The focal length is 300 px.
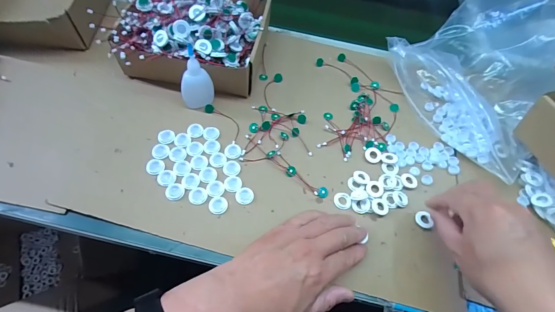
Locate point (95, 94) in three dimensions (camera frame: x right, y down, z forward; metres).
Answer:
(-0.272, -0.092, 0.449)

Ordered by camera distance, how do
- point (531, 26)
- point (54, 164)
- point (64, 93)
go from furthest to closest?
point (531, 26) → point (64, 93) → point (54, 164)

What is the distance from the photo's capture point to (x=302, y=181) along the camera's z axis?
1.336 feet

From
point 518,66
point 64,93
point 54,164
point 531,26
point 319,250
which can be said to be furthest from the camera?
point 531,26

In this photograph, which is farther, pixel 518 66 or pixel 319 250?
pixel 518 66

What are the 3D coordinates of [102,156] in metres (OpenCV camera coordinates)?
(-0.233, 0.001, 0.399)

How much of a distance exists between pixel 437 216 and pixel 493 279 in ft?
0.300

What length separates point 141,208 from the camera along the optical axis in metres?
0.370

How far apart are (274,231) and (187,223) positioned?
113 millimetres

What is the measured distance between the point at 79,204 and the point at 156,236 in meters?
0.104

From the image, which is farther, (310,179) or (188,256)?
(310,179)

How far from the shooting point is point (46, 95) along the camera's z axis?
43.7 cm

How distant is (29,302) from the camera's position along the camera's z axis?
68.4 cm

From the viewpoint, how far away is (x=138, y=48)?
1.404ft

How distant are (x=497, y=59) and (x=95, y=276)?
95.7 cm

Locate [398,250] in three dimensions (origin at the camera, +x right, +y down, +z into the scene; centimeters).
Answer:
(15.0, 11.7, 37.1)

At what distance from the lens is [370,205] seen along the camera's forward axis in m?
0.392

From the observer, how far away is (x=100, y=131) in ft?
1.378

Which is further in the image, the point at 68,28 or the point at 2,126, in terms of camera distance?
the point at 68,28

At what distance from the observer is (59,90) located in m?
0.445

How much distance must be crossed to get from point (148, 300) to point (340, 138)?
12.50 inches

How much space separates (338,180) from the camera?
1.361 feet

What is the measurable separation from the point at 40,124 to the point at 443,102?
2.001ft
